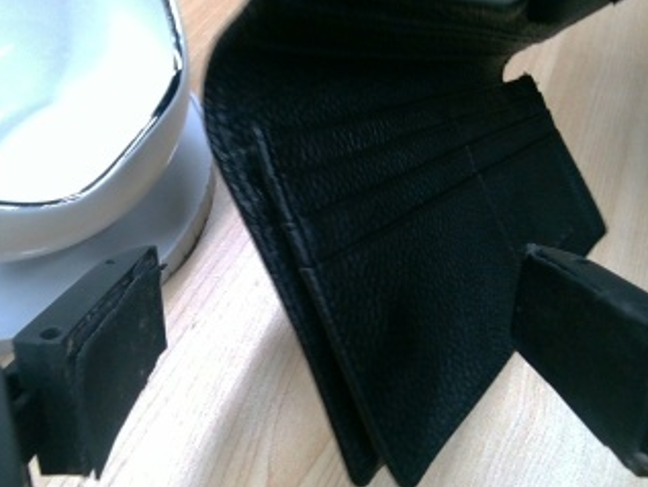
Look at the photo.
**Question:** depth of the surface at (x=172, y=64)
**Answer:** about 152 millimetres

**Question:** Of the surface at (x=144, y=72) and the surface at (x=616, y=134), which has the smaller depth?
**Answer:** the surface at (x=144, y=72)

**Question:** What is the depth value of the surface at (x=144, y=138)?
**Answer:** about 136 millimetres

**Question:** Given the surface at (x=35, y=363) and the surface at (x=244, y=469), return the one farther from the camera.
**Answer:** the surface at (x=244, y=469)

**Question:** Please tell me the depth of the surface at (x=573, y=428) as seen from the camera.
**Answer:** about 184 millimetres

**Question:** Between the surface at (x=172, y=64) and the surface at (x=144, y=72), how far is it?
**Answer:** about 29 millimetres

